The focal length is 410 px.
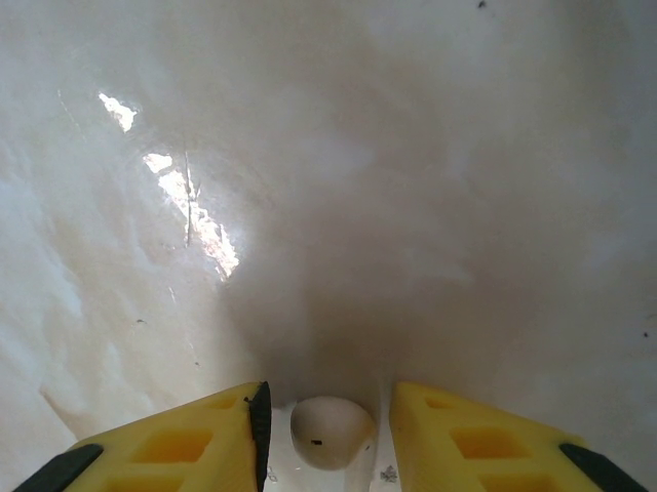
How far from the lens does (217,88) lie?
76 mm

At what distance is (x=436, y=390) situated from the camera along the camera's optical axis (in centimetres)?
8.5

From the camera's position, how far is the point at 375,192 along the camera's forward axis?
0.078m

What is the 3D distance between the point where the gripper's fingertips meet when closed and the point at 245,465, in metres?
0.025

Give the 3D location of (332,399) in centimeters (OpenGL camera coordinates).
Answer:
(0.1, -3.4, -9.2)

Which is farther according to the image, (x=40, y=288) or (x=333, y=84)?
(x=40, y=288)

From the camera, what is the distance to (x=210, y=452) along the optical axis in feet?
0.203

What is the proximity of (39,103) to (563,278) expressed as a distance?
0.111 metres

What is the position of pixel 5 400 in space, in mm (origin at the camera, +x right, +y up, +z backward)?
(-87, -40, -107)

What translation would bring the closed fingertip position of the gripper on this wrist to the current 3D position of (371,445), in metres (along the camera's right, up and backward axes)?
(0.009, -0.010, 0.000)

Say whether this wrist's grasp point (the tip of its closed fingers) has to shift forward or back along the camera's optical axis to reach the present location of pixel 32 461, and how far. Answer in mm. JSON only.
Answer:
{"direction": "forward", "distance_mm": 20}

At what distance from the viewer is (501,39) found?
68 millimetres

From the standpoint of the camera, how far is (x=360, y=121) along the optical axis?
0.075 meters

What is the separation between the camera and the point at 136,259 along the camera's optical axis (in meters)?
0.089

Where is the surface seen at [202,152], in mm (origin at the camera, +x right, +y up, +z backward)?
(-25, 20, -80)

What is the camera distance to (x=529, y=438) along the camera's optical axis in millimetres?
65

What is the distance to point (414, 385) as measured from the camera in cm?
8.6

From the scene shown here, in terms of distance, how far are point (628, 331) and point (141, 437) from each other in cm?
9.4

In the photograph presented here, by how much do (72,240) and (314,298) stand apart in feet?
0.184

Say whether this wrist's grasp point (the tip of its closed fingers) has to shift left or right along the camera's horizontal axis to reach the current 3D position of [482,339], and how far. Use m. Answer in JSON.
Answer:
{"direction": "right", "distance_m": 0.032}

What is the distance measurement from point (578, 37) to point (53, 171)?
0.341 feet

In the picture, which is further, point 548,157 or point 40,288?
point 40,288

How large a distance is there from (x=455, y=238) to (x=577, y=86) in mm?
33
